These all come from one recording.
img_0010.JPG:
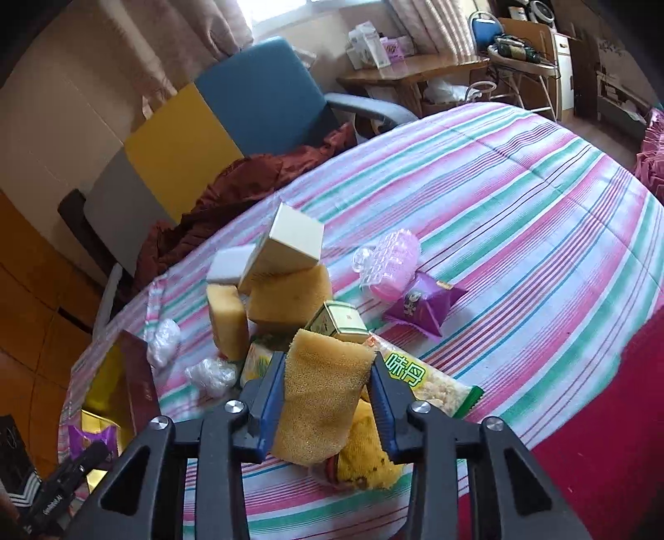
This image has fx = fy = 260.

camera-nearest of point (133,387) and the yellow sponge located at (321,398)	The yellow sponge located at (321,398).
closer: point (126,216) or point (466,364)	Point (466,364).
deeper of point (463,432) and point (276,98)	Point (276,98).
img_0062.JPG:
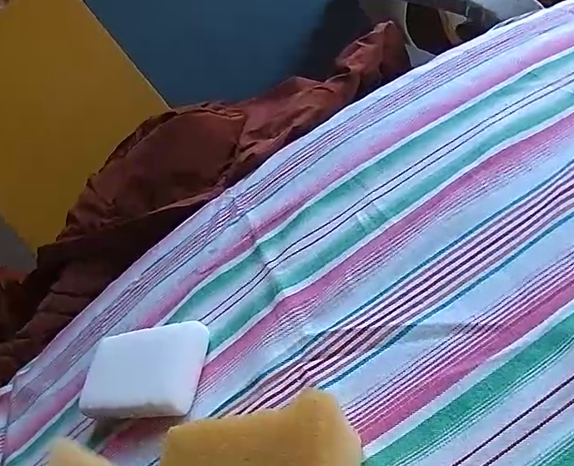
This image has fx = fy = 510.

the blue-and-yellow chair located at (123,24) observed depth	82.3 centimeters.
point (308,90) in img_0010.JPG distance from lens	71.8 centimeters.
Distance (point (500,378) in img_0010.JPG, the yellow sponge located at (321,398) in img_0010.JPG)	14.6 centimeters.
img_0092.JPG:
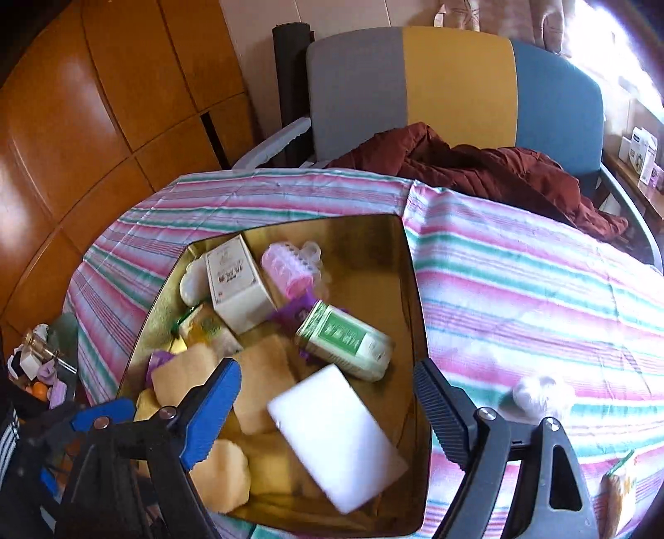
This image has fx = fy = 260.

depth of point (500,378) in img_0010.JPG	15.4 centimeters.
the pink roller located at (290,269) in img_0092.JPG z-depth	25.7 centimeters.
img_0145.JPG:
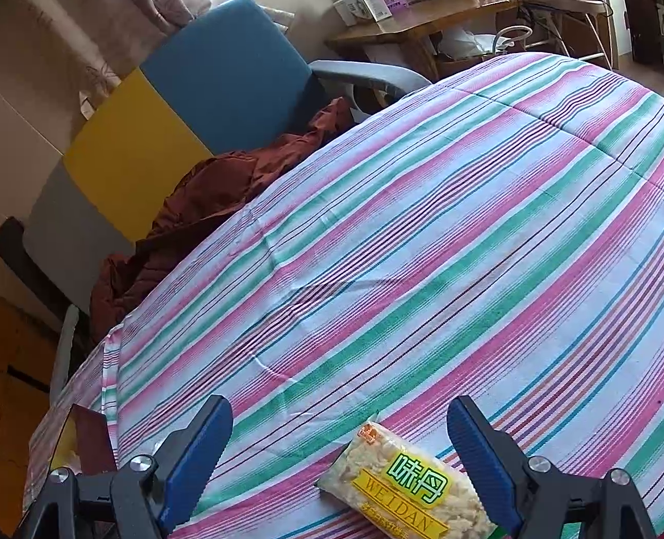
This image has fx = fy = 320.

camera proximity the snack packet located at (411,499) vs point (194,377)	The snack packet located at (411,499).
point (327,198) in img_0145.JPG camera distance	34.3 centimeters.
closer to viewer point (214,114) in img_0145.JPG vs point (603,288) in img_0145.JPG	Point (603,288) in img_0145.JPG.
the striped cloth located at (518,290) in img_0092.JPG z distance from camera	22.6 centimeters.
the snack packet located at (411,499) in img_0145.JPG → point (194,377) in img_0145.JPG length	24.2 centimeters.
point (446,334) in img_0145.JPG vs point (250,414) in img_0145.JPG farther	Point (250,414) in img_0145.JPG.
